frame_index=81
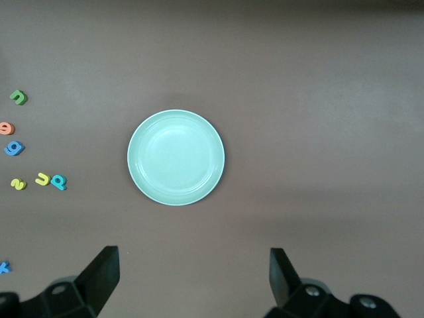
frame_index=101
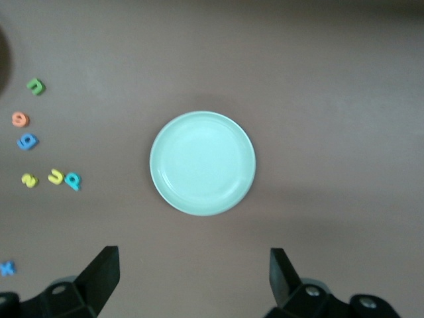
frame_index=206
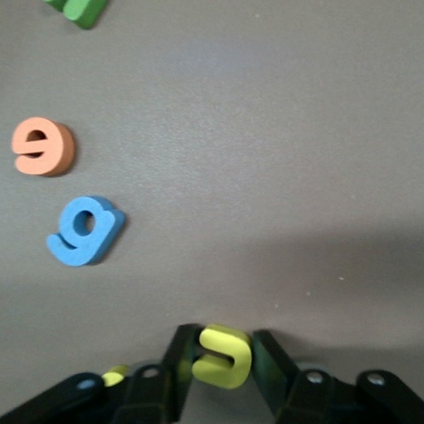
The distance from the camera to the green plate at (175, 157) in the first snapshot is 54.5 cm.
